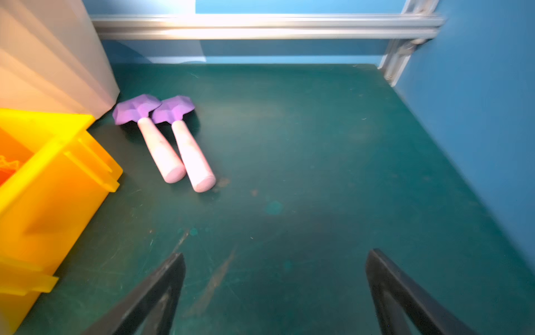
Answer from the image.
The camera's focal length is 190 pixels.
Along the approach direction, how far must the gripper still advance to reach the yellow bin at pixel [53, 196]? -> 0.062 m
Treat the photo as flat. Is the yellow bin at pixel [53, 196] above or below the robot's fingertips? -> above
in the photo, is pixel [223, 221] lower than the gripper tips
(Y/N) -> N
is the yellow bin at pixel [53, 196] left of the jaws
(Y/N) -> Y
